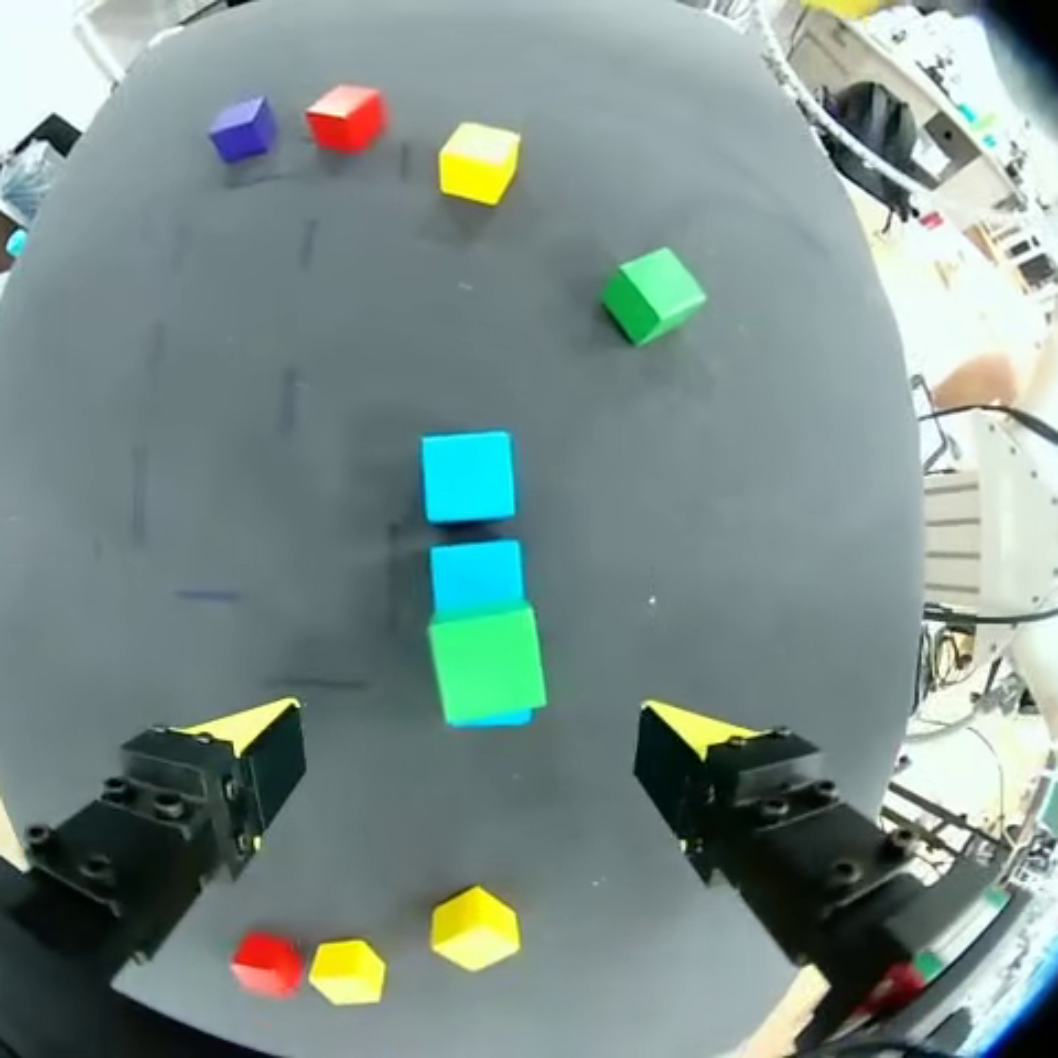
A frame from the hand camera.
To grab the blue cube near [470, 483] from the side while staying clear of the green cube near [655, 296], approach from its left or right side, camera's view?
Left.
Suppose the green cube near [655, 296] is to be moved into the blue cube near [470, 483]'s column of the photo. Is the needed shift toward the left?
Yes.
